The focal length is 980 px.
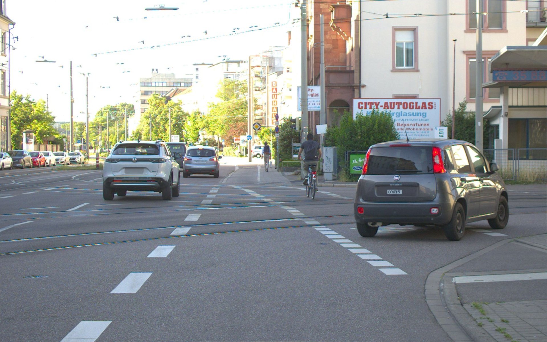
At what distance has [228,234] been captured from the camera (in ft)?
52.9

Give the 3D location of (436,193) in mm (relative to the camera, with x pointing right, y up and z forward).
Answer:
(2348, -364, 13886)

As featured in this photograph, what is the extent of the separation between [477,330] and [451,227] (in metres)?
6.46

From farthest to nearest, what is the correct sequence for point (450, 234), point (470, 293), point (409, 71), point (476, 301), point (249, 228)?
point (409, 71)
point (249, 228)
point (450, 234)
point (470, 293)
point (476, 301)

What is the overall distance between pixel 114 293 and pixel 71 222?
29.7ft

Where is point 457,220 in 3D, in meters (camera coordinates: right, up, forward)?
(2.67, -0.76, 14.05)

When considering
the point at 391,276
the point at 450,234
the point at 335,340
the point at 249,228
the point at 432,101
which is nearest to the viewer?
the point at 335,340

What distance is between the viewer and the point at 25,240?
15.2 meters

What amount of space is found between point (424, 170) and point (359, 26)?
1732 inches

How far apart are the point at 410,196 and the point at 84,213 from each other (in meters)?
9.96

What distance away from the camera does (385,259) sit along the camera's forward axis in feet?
40.7

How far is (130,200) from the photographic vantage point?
26157 mm

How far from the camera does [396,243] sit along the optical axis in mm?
14618

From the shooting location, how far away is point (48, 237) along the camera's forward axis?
15689 millimetres

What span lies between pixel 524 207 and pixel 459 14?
33.9 meters

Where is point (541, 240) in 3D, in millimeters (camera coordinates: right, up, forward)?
(4101, -1095, 14822)

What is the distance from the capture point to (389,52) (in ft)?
182

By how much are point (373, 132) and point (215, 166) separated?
12.8 m

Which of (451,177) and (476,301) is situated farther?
(451,177)

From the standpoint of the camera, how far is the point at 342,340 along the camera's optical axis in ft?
24.4

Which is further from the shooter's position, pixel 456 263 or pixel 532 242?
pixel 532 242

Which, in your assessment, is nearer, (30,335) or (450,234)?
(30,335)

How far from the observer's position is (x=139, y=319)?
832 cm
